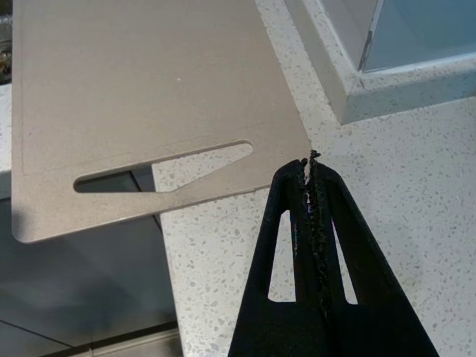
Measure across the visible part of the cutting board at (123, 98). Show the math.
True size ≈ 26.2 cm
Edges: (12, 98), (292, 98)
Size in pixels = 292 - 12 = 280 px
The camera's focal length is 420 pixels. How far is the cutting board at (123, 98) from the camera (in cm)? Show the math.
Depth = focal length × true size / size in pixels = 420 × 26.2 / 280 = 39.3 cm
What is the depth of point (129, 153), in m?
0.363
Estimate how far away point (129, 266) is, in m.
0.637
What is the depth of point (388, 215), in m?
0.338
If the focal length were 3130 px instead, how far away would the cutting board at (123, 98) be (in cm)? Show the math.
Depth = focal length × true size / size in pixels = 3130 × 26.2 / 280 = 292.9 cm
